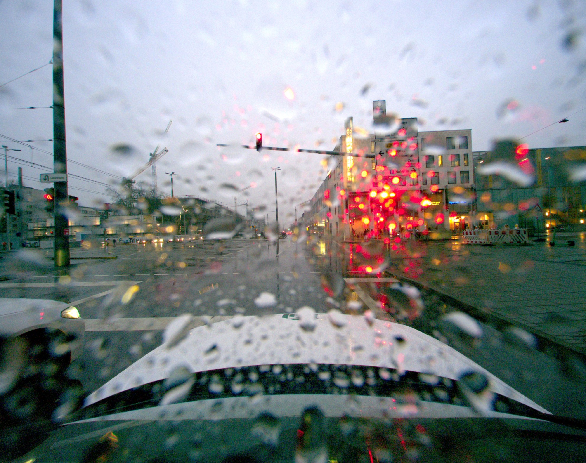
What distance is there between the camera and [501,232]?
14861 millimetres

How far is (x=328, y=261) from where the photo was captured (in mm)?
56129

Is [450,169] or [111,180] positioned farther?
[111,180]

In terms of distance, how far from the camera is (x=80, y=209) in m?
10.6

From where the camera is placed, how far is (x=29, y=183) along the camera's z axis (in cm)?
959

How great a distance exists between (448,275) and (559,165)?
67.1 m

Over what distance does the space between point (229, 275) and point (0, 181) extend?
10.6 meters

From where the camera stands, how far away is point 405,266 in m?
8.62

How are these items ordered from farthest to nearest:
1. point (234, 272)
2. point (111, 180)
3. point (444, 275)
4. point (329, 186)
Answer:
point (329, 186)
point (111, 180)
point (234, 272)
point (444, 275)

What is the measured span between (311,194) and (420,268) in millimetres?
49250

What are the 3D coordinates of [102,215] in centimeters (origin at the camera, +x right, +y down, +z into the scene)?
(-4229, -323, 4771)

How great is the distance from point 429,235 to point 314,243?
39285 mm

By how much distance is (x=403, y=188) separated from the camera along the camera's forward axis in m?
44.7

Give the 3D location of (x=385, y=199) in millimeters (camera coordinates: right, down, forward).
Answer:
(19444, -6585, 48125)

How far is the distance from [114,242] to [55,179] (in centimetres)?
5726

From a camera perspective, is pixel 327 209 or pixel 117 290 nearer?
pixel 117 290

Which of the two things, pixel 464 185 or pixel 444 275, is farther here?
pixel 464 185

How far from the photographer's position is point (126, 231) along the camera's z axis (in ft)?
218

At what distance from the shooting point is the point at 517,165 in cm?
4723

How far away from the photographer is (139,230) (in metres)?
66.4

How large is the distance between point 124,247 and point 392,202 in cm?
7415

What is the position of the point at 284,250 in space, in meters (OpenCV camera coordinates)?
(-0.98, 1.52, 16.45)

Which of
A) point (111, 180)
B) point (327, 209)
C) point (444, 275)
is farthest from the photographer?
point (327, 209)
